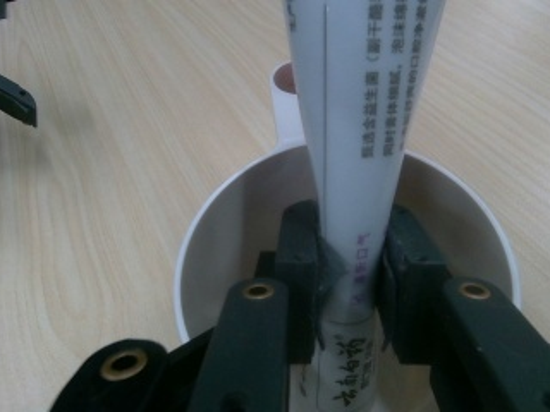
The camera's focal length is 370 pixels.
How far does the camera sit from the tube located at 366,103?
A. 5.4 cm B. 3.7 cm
A
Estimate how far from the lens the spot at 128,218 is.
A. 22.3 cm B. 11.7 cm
A
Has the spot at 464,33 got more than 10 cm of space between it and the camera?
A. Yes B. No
A
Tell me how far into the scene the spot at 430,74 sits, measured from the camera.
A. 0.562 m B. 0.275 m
B
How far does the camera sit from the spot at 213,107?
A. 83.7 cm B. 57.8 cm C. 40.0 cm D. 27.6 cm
D
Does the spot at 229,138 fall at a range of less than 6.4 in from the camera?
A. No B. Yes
A
